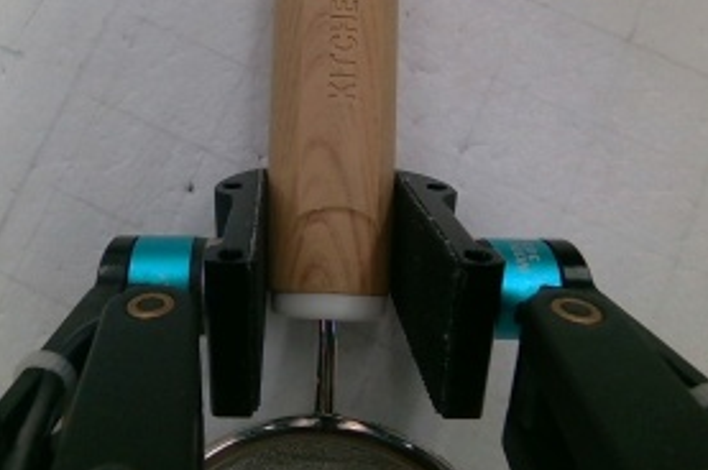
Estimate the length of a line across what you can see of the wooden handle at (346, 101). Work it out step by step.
Physical span ≈ 1.9 cm
Opposite edges: (272, 99), (392, 103)
Span in pixels = √((392 - 272)² + (103 - 99)²) = 120 px
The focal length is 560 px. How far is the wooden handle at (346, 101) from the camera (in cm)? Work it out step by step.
Depth = focal length × physical span / span in pixels = 560 × 1.9 / 120 = 8.9 cm
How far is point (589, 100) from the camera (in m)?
0.116
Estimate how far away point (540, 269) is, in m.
0.072
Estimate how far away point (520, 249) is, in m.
0.075
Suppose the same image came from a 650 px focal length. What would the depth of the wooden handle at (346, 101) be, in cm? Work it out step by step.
Depth = focal length × physical span / span in pixels = 650 × 1.9 / 120 = 10.3 cm
